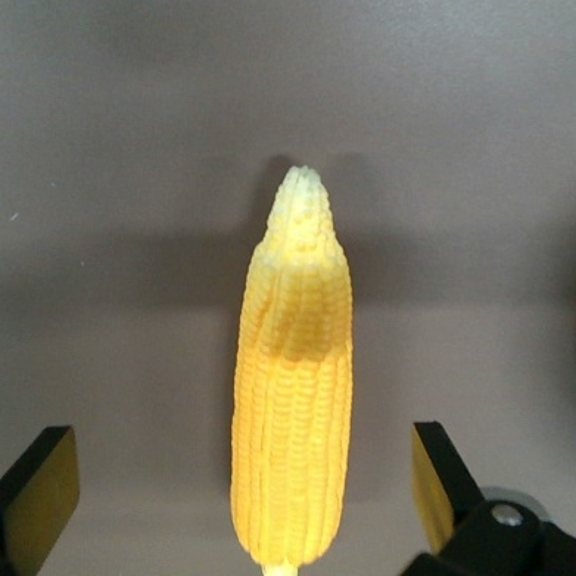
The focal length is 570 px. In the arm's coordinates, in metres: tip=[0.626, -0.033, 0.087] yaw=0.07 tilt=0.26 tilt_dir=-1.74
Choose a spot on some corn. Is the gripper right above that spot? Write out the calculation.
Corn: pixel (293, 399)
Spot straight below the gripper: (259, 345)
Error right in the picture: about 0.011 m
Error up in the picture: about -0.022 m
Picture right, in the arm's axes = (cos(yaw), sin(yaw)) = (cos(0.07), sin(0.07)) = (0.998, 0.070)
Picture up, in the arm's axes = (-sin(yaw), cos(yaw)) = (-0.070, 0.998)
Move = error right * picture right + error up * picture up = 0.011 * (0.998, 0.070) + (-0.022) * (-0.070, 0.998) = (0.013, -0.021) m
Goal = tip + move = (0.626, -0.033) + (0.013, -0.021) = (0.639, -0.054) m
Length of the move = sqrt(0.013^2 + (-0.021)^2) = 0.025 m
Lined up (within 0.02 m)? 0.025 >= 0.02, so no
